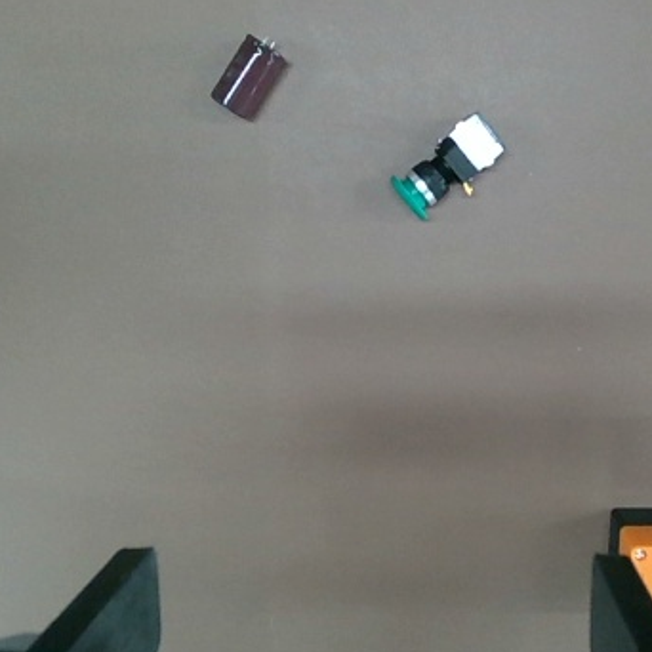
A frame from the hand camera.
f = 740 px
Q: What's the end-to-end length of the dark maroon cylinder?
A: ~54 mm
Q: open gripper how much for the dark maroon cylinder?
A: ~31 mm
